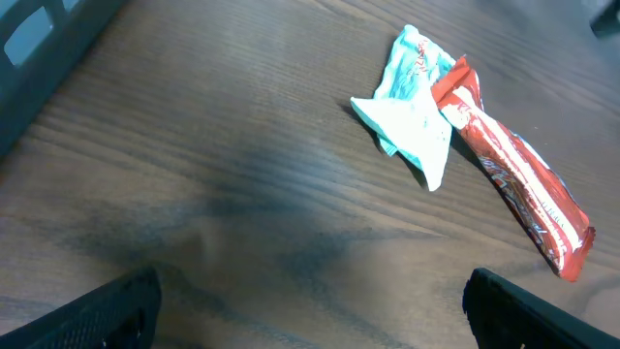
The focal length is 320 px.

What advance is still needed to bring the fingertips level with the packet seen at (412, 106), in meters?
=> 0.145 m.
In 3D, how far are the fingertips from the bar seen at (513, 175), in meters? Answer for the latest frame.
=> Looks like 0.203 m.
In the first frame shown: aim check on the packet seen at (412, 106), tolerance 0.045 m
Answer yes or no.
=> no
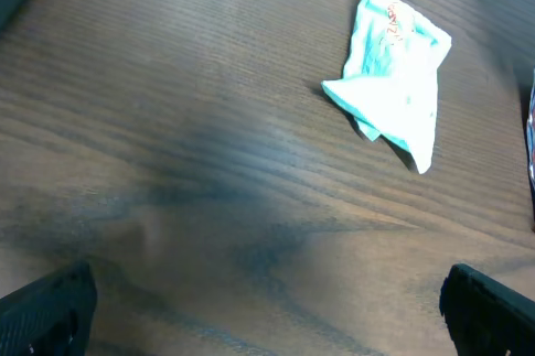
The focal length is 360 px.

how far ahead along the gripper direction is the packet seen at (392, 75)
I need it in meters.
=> That'd be 0.151 m.
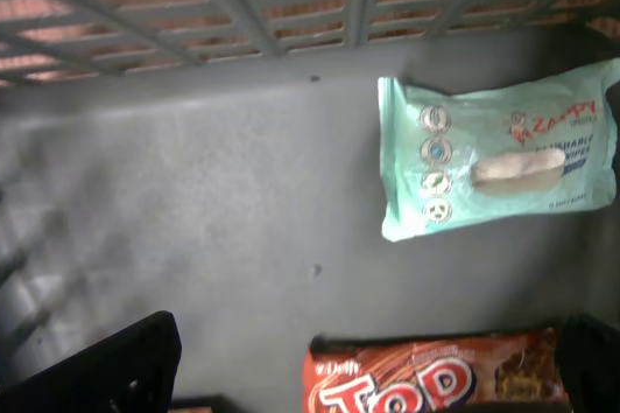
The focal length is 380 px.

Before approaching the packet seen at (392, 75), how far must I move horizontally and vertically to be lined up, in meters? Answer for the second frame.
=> 0.077 m to the right and 0.021 m up to line up with the packet seen at (392, 75).
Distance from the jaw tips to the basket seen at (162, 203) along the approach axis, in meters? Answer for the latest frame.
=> Approximately 0.111 m.
